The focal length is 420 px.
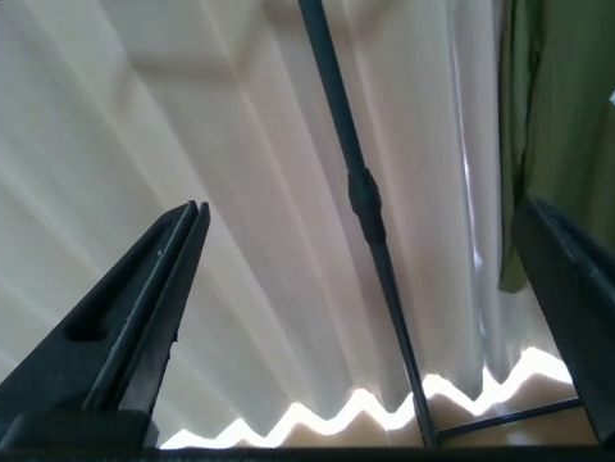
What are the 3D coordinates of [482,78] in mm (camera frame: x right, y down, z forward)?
(232, -201, 545)

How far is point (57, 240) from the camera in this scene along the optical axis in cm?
71.9

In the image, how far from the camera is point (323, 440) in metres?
1.135

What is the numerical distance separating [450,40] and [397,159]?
0.206 meters

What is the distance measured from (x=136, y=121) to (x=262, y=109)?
171mm

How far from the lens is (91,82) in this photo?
56.6 centimetres

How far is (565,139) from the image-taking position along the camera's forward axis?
0.566 m

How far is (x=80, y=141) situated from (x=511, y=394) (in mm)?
1097

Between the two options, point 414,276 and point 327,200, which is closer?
point 327,200

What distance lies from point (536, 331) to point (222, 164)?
2.763 feet

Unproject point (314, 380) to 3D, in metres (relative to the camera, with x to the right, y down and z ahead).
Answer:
(0.019, 0.363, 1.025)

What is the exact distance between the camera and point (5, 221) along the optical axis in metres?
0.699

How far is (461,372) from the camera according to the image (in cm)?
103.1

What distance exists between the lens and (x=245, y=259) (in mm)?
732

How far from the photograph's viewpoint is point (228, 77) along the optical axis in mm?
579

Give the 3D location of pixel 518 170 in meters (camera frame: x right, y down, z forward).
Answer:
(0.341, -0.099, 0.663)

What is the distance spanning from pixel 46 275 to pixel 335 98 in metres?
0.657

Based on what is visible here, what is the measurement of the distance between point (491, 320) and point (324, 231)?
0.452 metres

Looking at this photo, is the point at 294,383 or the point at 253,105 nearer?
the point at 253,105

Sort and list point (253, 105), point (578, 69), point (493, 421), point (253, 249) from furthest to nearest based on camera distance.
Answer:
point (493, 421)
point (253, 249)
point (253, 105)
point (578, 69)

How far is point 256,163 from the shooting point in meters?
0.658

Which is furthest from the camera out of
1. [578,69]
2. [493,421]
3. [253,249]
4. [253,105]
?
[493,421]
